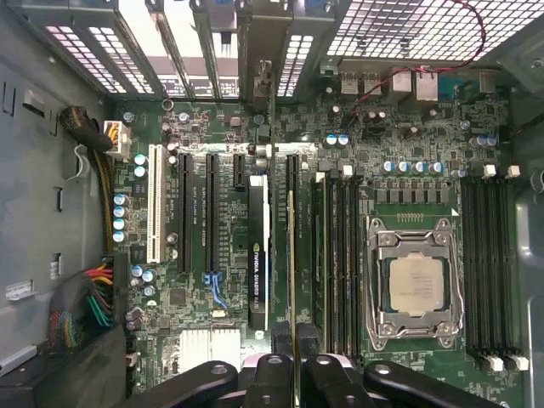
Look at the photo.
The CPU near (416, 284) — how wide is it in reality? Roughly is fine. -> I'd estimate 44 millimeters.
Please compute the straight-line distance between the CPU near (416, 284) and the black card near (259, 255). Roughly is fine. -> My estimate is 141 millimeters.
